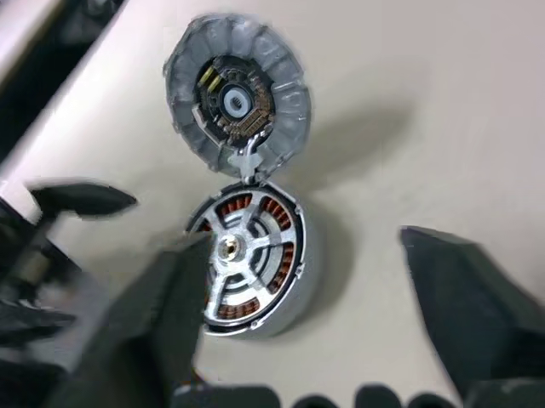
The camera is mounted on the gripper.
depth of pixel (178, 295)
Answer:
2.9 inches
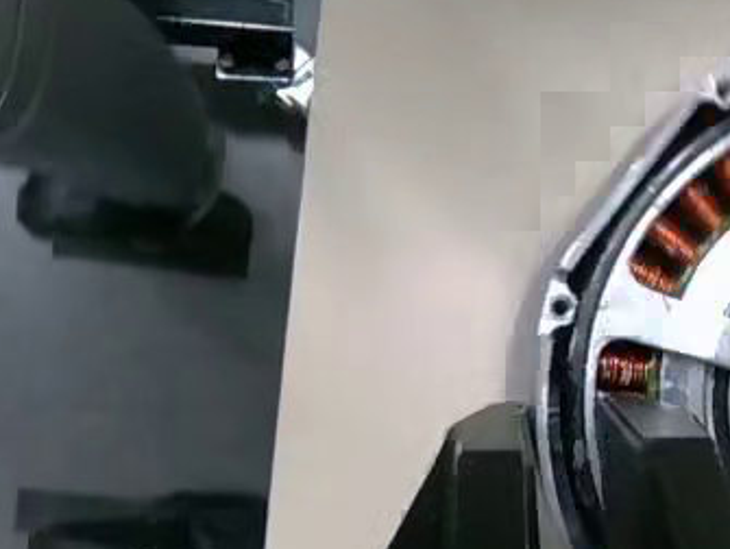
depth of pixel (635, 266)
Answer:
4.8 inches
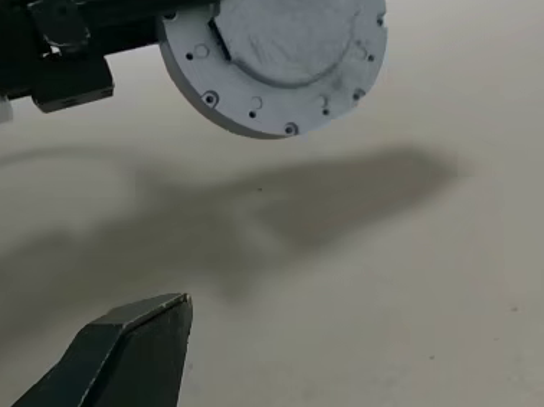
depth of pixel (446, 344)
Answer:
7.2 inches
